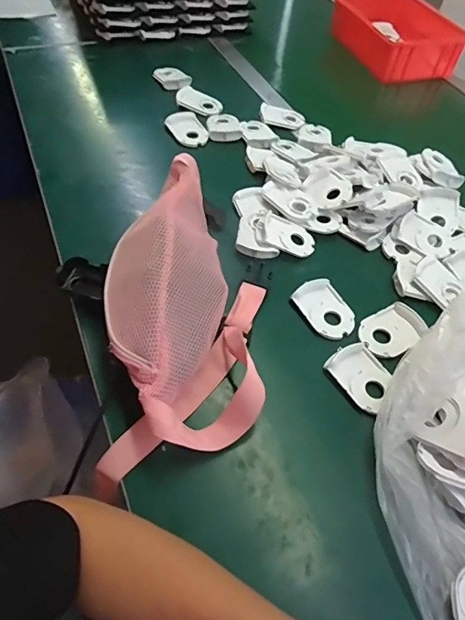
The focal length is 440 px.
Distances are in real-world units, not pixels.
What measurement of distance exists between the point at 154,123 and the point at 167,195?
376mm

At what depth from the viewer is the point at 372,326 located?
53.6cm

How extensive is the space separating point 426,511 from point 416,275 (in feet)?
0.966

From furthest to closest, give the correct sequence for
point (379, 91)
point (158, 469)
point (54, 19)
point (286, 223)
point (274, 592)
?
point (379, 91), point (54, 19), point (286, 223), point (158, 469), point (274, 592)

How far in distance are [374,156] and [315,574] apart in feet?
2.001

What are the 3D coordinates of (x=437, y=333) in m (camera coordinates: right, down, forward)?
(0.201, 0.023, 0.432)

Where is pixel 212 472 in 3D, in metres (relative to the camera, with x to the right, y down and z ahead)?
(-0.019, 0.155, 0.420)

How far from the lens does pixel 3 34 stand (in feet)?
3.311

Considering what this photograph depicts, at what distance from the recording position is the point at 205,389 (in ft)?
1.521

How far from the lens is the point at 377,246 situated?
62.9 cm

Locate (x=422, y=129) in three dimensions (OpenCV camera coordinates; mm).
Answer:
(451, -429, 1045)

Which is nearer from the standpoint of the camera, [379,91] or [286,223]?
[286,223]

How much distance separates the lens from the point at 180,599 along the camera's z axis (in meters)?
0.309

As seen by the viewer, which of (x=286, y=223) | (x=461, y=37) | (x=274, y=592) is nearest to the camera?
(x=274, y=592)

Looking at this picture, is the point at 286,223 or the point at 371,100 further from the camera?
the point at 371,100

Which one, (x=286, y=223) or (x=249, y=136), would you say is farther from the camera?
(x=249, y=136)

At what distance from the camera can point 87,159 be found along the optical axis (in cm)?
67.3

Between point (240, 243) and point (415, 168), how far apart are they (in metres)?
0.337

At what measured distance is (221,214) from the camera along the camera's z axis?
0.631 meters

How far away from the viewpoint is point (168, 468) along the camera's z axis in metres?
0.417

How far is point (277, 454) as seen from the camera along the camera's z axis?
0.430 meters

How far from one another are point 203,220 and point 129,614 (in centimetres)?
42.1

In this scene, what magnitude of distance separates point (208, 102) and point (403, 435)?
27.05 inches
